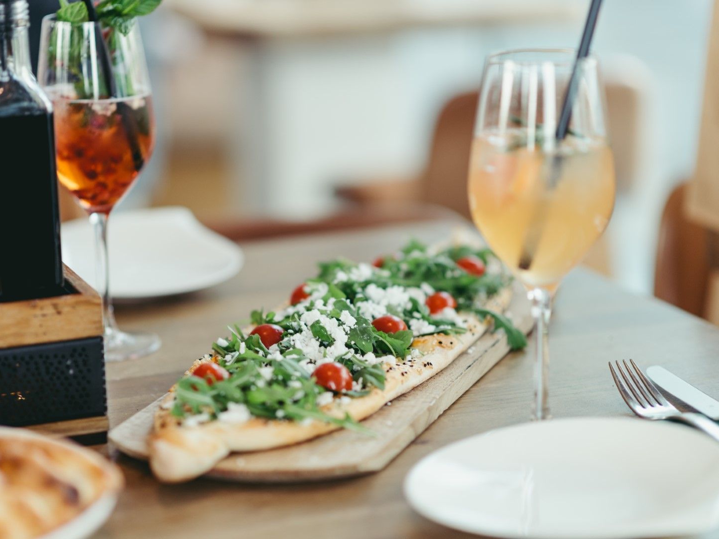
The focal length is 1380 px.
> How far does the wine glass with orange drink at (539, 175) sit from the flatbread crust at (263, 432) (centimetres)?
About 20.9 centimetres apart.
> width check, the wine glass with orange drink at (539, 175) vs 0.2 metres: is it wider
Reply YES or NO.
NO.
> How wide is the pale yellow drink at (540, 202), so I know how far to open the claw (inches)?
It's about 3.3 inches across.
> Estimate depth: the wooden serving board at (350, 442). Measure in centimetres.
The wooden serving board at (350, 442) sits about 76.7 centimetres away.
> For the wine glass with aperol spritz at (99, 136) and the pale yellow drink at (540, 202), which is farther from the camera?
That would be the wine glass with aperol spritz.
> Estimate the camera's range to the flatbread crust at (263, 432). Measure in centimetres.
Its depth is about 75.4 centimetres.
